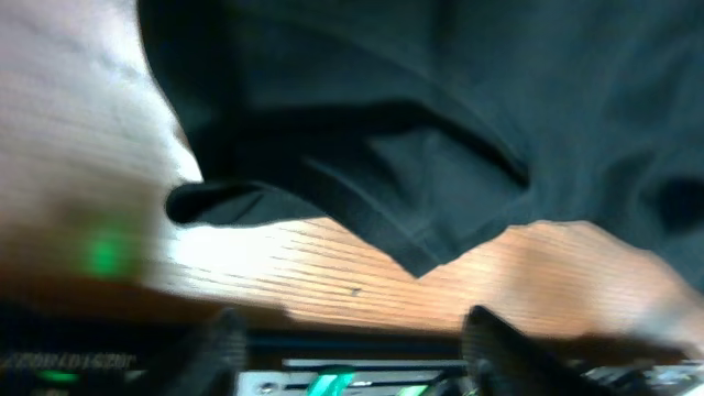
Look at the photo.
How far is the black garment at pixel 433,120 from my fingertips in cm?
Approximately 9.0 cm
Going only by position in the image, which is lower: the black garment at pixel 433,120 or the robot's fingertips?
The robot's fingertips
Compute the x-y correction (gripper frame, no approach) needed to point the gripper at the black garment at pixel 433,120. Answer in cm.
3.3 cm right, 3.6 cm up
